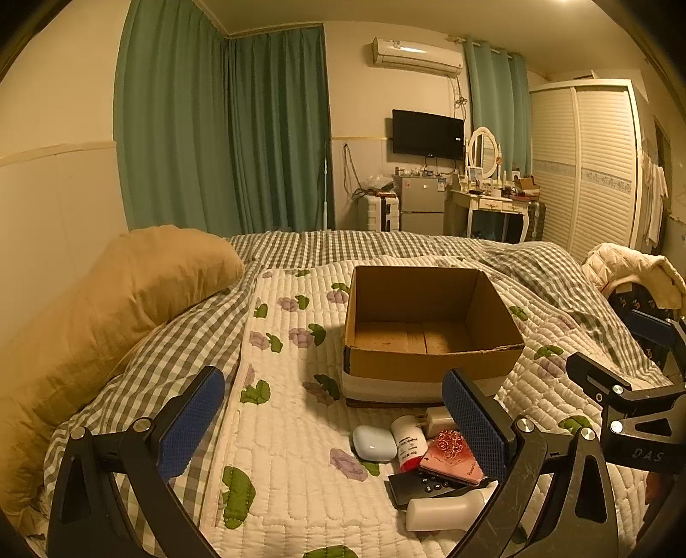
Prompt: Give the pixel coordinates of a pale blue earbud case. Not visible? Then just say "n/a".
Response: (374, 443)

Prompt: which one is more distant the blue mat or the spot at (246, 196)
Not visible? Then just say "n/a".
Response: n/a

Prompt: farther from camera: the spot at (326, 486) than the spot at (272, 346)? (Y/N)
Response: N

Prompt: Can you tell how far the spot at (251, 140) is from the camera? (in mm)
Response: roughly 2090 millimeters

